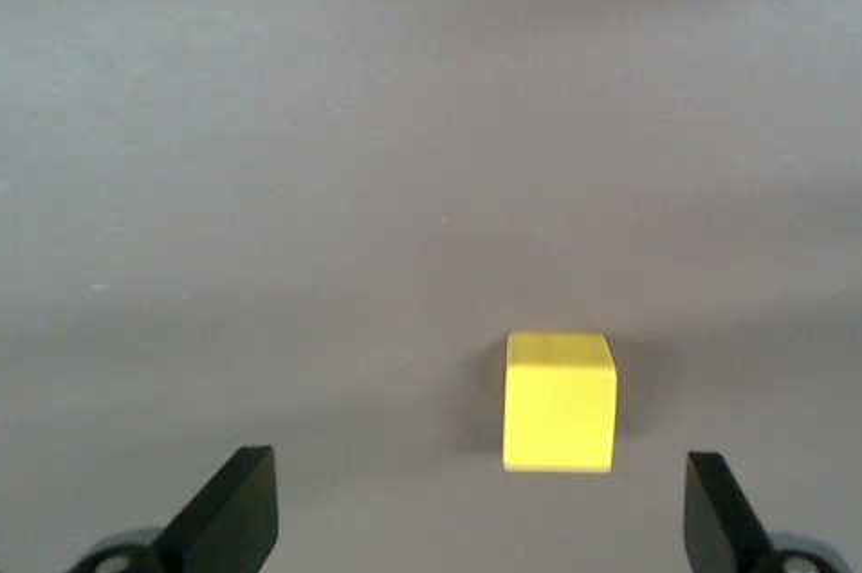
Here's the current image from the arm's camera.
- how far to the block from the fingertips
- 0.150 meters.
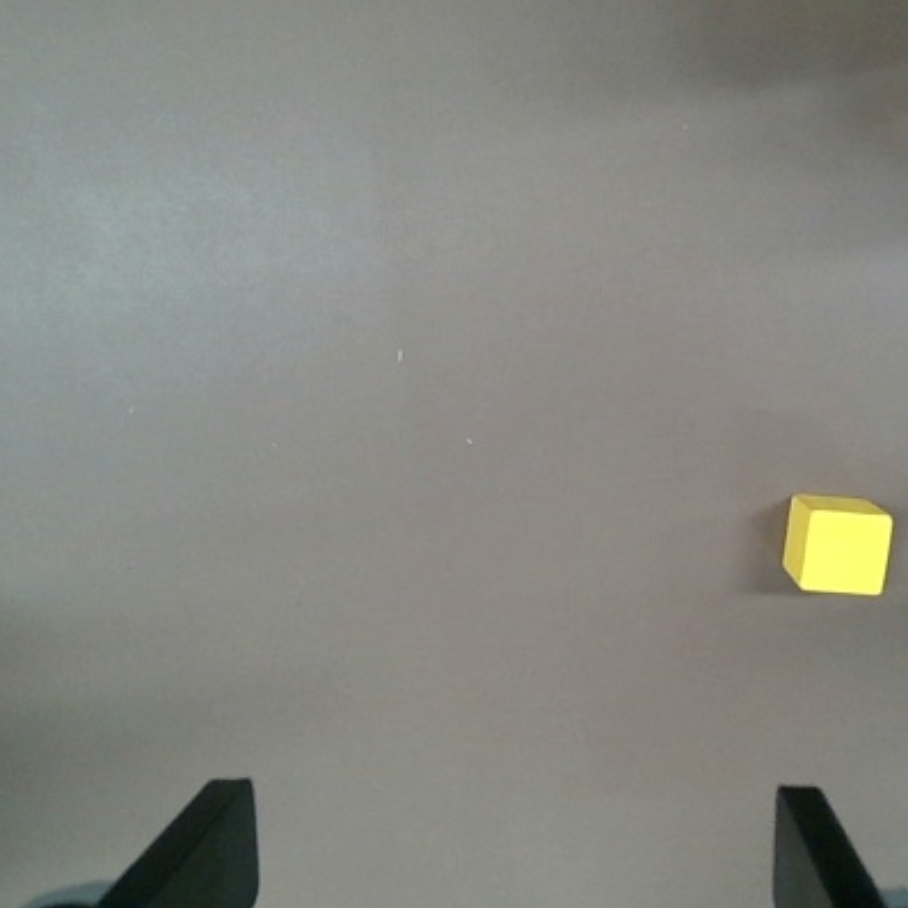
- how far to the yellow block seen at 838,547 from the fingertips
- 0.389 meters.
